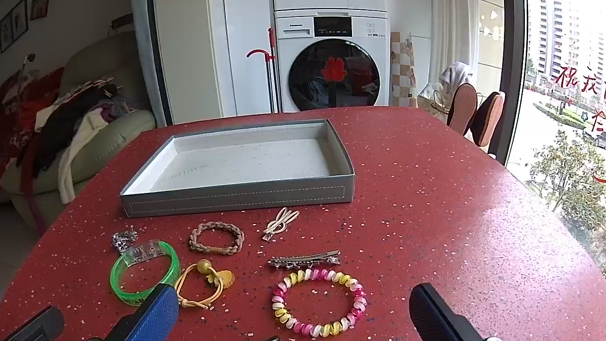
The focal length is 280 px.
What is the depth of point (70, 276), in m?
0.24
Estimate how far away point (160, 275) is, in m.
0.24
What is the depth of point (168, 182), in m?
0.38
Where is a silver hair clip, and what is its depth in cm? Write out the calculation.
Position in the image: (328, 256)
Endpoints: (270, 264), (339, 257)
Span in pixels = sqrt((339 - 270)^2 + (264 - 257)^2) = 69 px
Actual span ≈ 6.1 cm
Distance = focal length * actual span / span in pixels = 280 * 6.1 / 69 = 24.8 cm
